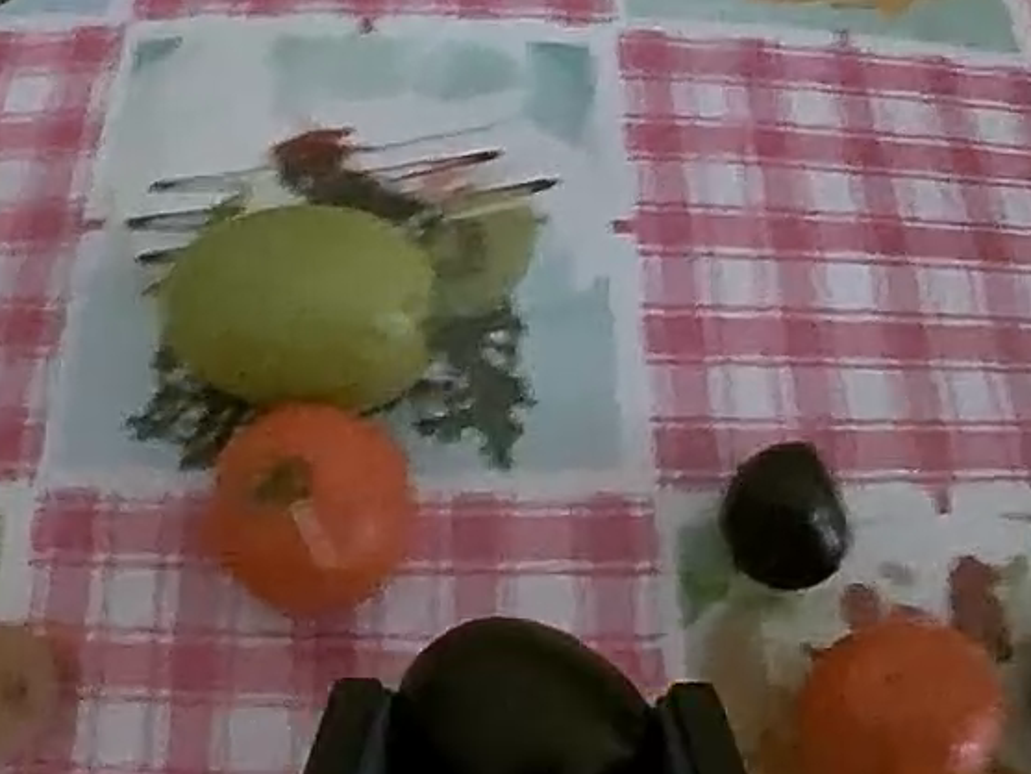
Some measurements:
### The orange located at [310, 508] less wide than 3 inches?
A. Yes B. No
A

